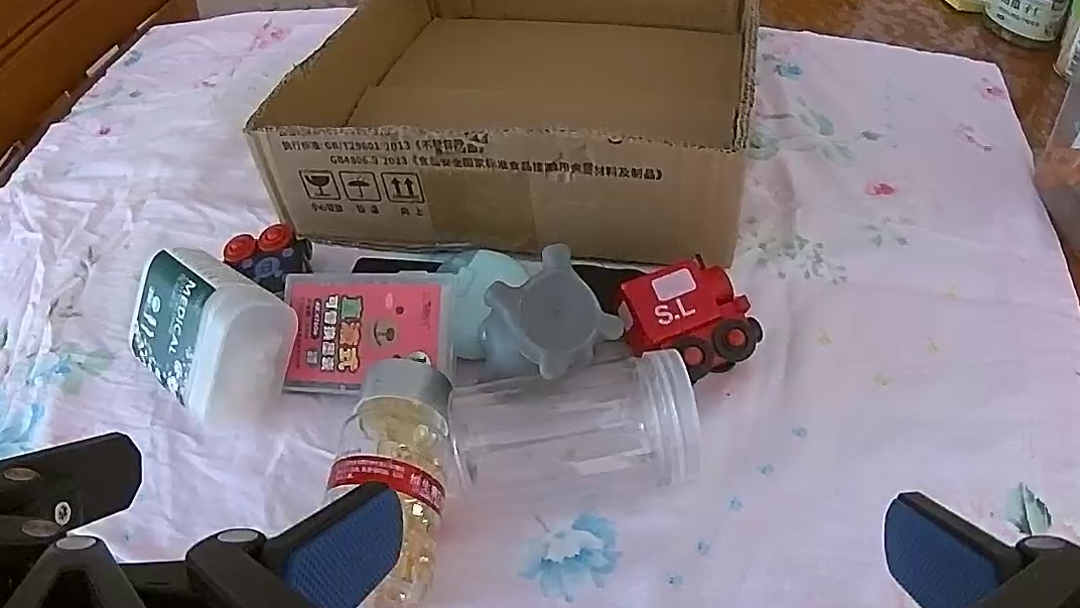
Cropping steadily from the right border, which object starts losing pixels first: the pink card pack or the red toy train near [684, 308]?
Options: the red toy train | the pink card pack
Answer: the red toy train
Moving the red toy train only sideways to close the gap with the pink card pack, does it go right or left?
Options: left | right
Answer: left
